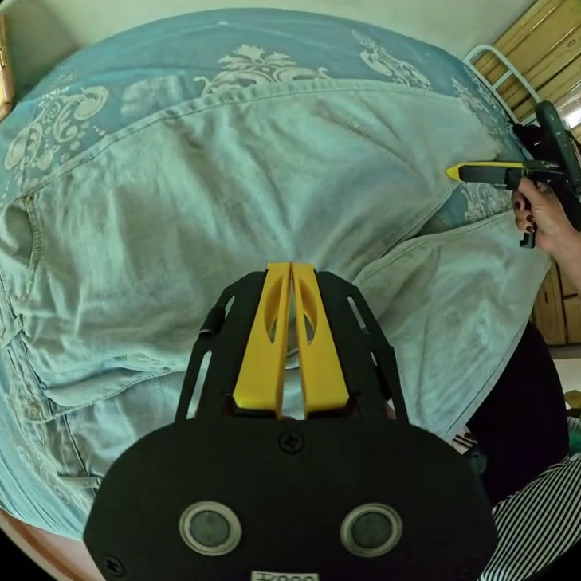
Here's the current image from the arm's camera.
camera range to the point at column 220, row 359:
0.074 meters
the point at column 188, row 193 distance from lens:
0.201 meters
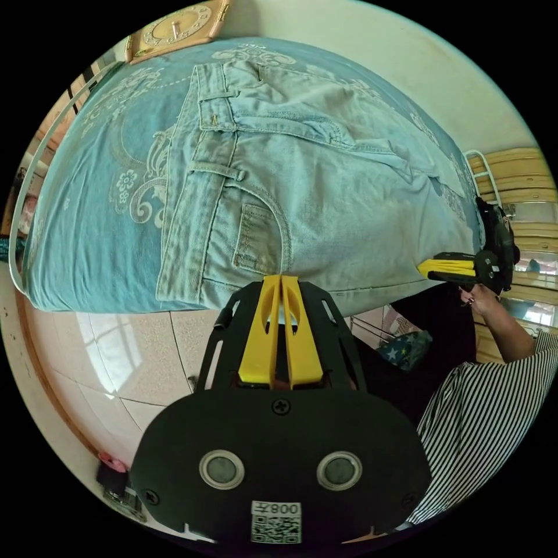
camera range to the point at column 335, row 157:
0.216 meters
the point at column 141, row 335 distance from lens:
0.640 meters
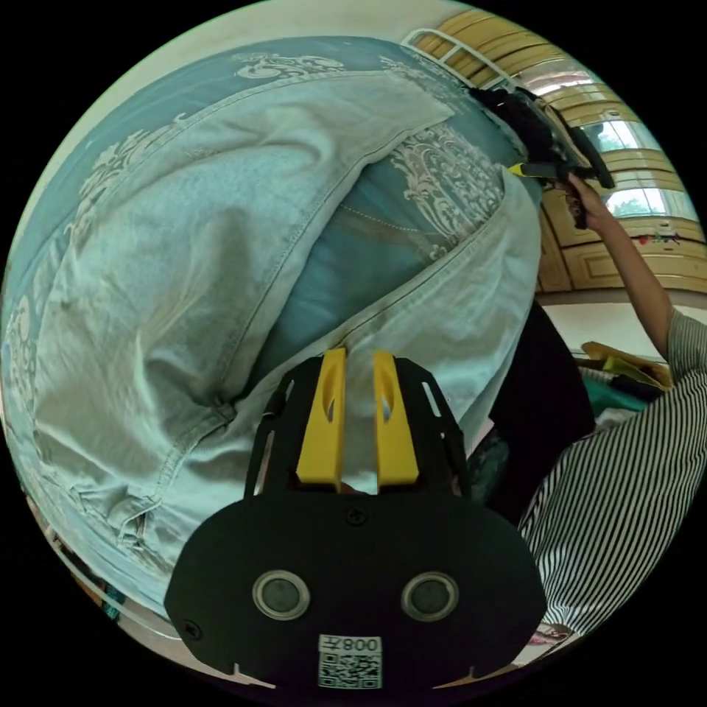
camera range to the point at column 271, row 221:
0.153 meters
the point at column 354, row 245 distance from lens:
0.194 meters
